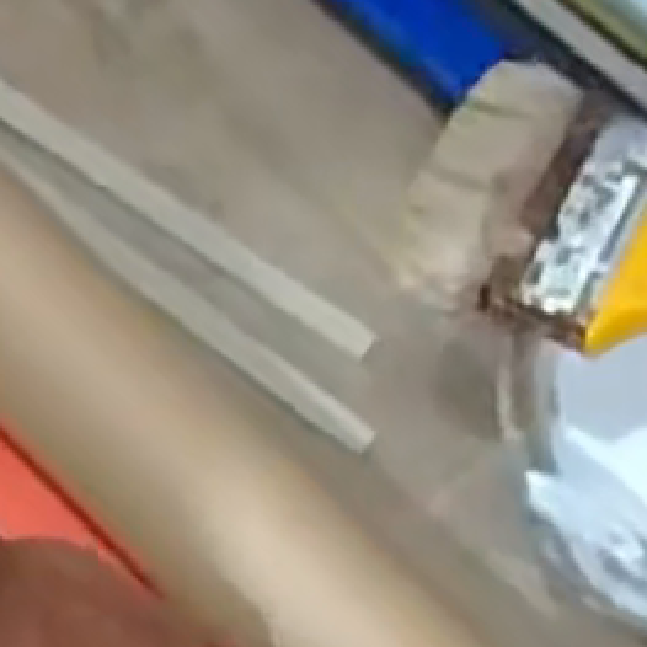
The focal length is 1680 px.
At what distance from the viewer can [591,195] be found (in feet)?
1.570

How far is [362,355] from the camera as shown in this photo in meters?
0.559

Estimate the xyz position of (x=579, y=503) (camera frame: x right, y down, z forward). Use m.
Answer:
(0.072, 0.050, 0.467)

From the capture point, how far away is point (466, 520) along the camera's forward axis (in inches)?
20.64

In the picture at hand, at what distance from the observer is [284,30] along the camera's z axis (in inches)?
24.81

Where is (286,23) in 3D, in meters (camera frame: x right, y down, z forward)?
(-0.013, -0.109, 0.632)

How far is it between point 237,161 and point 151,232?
0.052 m

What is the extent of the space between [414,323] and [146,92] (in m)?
0.142

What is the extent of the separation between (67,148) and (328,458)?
0.489ft

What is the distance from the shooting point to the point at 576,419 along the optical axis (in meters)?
0.517

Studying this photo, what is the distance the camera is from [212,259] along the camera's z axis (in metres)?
0.574

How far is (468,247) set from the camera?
47.6cm

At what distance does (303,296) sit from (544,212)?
11.6 cm

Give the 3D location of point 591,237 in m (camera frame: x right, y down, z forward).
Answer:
(0.075, -0.024, 0.472)

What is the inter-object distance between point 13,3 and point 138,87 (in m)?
0.059

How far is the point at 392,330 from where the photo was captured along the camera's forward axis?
0.561m

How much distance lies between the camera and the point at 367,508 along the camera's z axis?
20.52 inches
